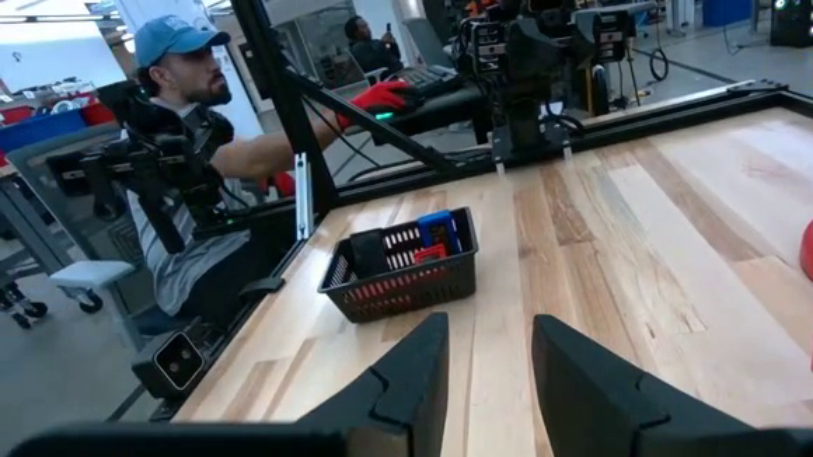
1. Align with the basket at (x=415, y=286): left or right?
left
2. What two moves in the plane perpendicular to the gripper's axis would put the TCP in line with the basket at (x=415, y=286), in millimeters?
left by 42 millimeters, down by 123 millimeters
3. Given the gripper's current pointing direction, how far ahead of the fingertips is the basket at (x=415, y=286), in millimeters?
297 millimeters
